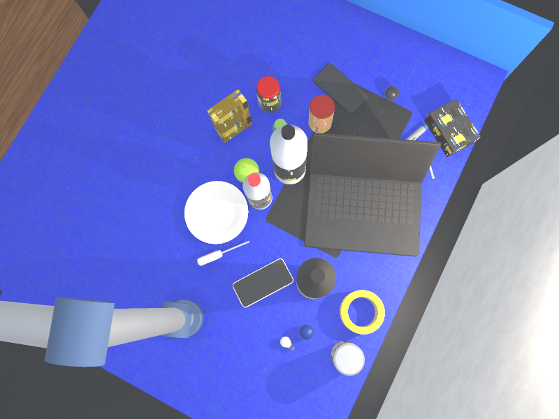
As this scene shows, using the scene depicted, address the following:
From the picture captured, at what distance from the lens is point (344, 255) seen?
1364 millimetres

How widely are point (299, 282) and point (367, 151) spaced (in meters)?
0.384

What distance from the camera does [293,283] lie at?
1.354 m

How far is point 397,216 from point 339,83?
0.412m

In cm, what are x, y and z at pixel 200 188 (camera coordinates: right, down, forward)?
(-21.5, -5.6, 139.4)

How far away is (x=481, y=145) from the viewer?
2.370m

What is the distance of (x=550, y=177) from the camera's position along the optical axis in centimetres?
154.0

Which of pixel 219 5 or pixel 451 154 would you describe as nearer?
pixel 451 154

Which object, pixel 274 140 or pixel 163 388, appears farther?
pixel 163 388

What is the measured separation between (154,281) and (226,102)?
1.678ft

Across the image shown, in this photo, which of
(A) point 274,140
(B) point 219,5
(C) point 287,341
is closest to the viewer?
(A) point 274,140

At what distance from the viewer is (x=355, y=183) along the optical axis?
1.386 m

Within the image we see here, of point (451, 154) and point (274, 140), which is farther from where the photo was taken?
point (451, 154)

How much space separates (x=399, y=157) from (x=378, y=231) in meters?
0.209

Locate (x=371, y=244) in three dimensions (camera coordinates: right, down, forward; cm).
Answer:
(24.5, 9.2, 135.4)

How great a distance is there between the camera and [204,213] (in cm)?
139.3

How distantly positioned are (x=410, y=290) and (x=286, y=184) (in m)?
1.108

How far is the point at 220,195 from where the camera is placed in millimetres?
1401

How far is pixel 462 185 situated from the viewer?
7.669 ft

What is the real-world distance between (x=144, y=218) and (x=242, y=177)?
0.297m

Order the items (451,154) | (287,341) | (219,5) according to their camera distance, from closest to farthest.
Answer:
(287,341), (451,154), (219,5)

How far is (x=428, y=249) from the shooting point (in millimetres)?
2287

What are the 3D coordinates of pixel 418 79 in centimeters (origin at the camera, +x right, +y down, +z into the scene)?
(39.7, -37.0, 145.0)
